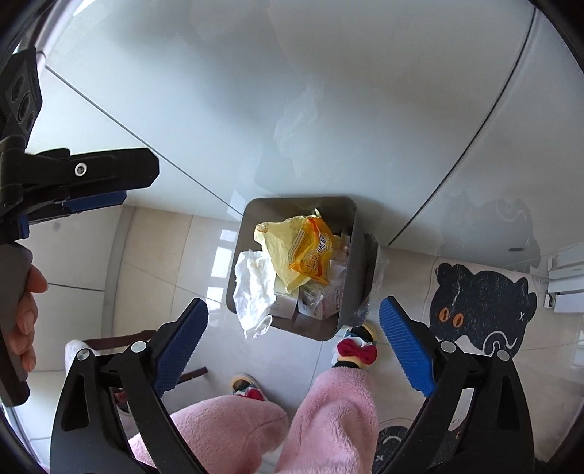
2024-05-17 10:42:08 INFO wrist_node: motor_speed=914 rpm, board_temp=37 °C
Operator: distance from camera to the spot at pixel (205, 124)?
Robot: The distance between the lens and the spot at pixel (205, 124) is 196 mm.
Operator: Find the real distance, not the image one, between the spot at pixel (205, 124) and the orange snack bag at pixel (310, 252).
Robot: The actual distance between the spot at pixel (205, 124) and the orange snack bag at pixel (310, 252) is close to 222 mm.
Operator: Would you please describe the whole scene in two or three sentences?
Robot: The view looks down at a pale tiled floor, where a dark bin holds crumpled yellow, orange, white and clear wrappers. Smooth grey surfaces fill the top of the view, and a dark mat lies on the floor to the right. Black gripper fingers reach in from the bottom edge, near someone's legs in fuzzy pink trousers, and a hand is partly visible at the left.
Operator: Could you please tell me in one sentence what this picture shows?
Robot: A wrist-mounted or hand-held gripper points down at an open bin of crumpled packaging on a tiled floor, with a person in fuzzy pink trousers standing nearby.
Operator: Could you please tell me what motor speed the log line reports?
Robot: The log line reports a motor speed of 914 rpm.
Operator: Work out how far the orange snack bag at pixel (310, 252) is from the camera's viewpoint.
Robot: Seen from the camera, the orange snack bag at pixel (310, 252) lies at a depth of 327 mm.
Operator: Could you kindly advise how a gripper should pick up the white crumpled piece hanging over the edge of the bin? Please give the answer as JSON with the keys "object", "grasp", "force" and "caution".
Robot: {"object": "white crumpled piece", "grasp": "pinch a raised fold from above", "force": "light", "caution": "lift slowly so that it does not tear or pull other wrappers out of the bin"}
